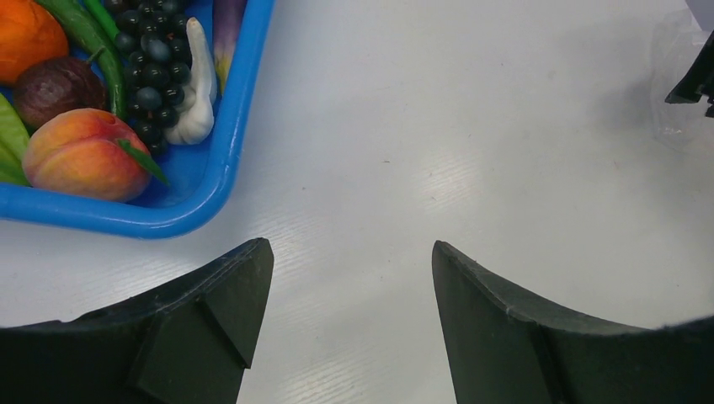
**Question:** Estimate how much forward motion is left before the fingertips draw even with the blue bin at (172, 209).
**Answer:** Close to 1.7 inches.

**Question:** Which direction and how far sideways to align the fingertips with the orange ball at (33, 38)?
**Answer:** Looks like 9.8 inches to the left.

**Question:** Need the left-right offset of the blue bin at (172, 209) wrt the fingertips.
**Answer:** From here, 3.9 inches to the left.

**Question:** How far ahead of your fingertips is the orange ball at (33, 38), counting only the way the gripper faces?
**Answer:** 7.4 inches from the fingertips.

